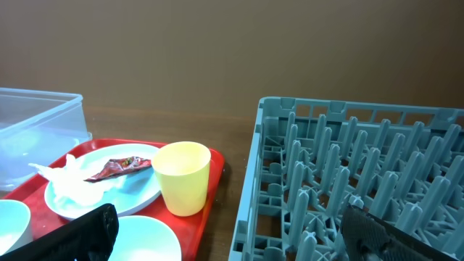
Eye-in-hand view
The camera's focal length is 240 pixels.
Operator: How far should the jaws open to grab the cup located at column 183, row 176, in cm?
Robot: Width-wise, the cup located at column 183, row 176 comes in at 6.5 cm.
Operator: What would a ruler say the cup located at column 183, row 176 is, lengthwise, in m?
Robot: A ruler laid along the cup located at column 183, row 176 would read about 0.102 m.
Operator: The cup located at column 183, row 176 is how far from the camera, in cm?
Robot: Relative to the camera, the cup located at column 183, row 176 sits at a depth of 28.0 cm.
